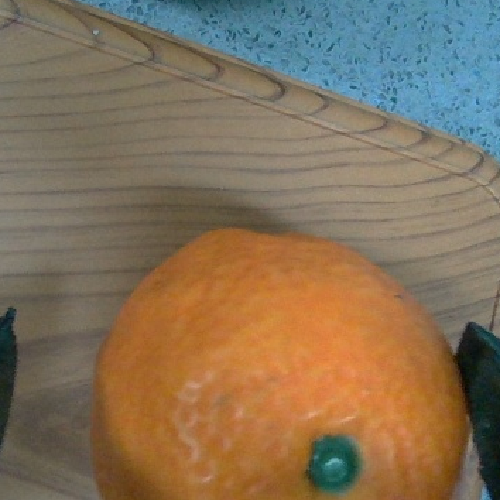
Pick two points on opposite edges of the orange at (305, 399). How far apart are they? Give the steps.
Physical size ≈ 6.2 cm
Endpoints: (93, 399), (465, 399)
Size in pixels = 465 - 93 = 372 px
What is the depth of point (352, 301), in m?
0.090
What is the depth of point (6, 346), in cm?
9.3
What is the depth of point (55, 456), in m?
0.148
